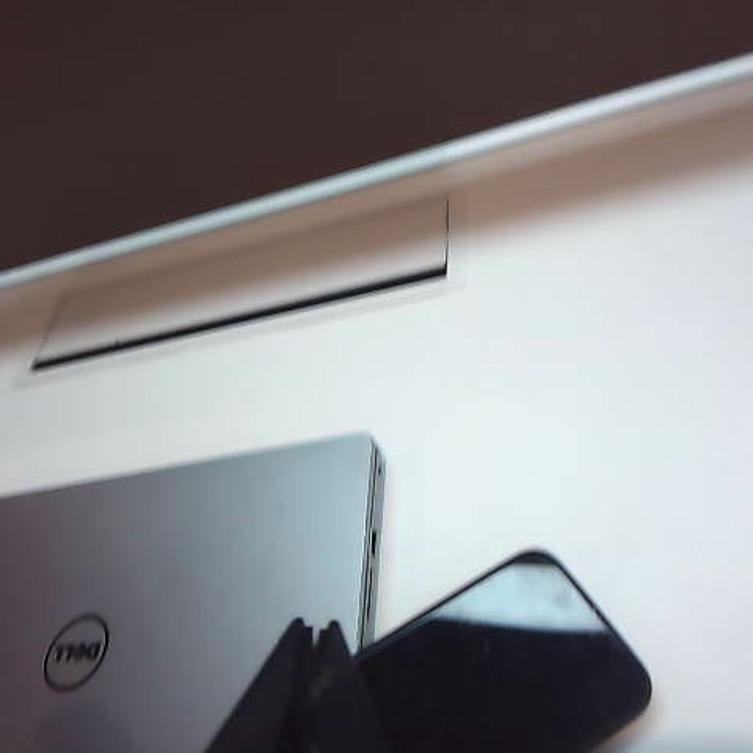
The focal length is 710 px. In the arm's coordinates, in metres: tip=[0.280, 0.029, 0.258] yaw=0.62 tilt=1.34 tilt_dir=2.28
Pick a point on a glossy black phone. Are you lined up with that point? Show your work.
Glossy black phone: at (509, 658)
Spot straight below the gripper: below the picture
Error right in the picture ≈ -0.014 m
Error up in the picture ≈ 0.086 m
Picture right, in the arm's axes = (cos(yaw), sin(yaw)) = (cos(0.62), sin(0.62)) = (0.814, 0.581)
Picture up, in the arm's axes = (-sin(yaw), cos(yaw)) = (-0.581, 0.814)
Move = error right * picture right + error up * picture up = -0.014 * (0.814, 0.581) + 0.086 * (-0.581, 0.814) = (-0.061, 0.062) m
New position = tip + move = (0.280, 0.029) + (-0.061, 0.062) = (0.219, 0.091) m
Distance to move = sqrt((-0.061)^2 + 0.062^2) = 0.087 m
Lined up (within 0.02 m)? 0.087 >= 0.02, so no
